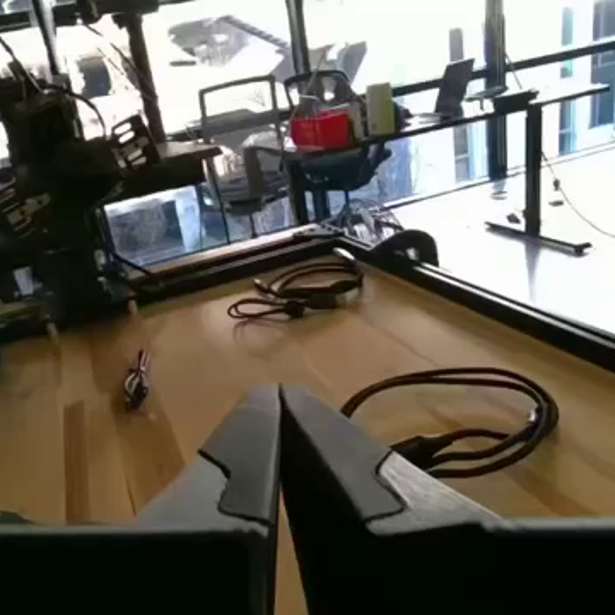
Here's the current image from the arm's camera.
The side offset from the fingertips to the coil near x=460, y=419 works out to 155 millimeters right.
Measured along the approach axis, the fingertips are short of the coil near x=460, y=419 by 250 millimeters.
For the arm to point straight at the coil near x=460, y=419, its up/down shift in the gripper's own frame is 159 millimeters down.
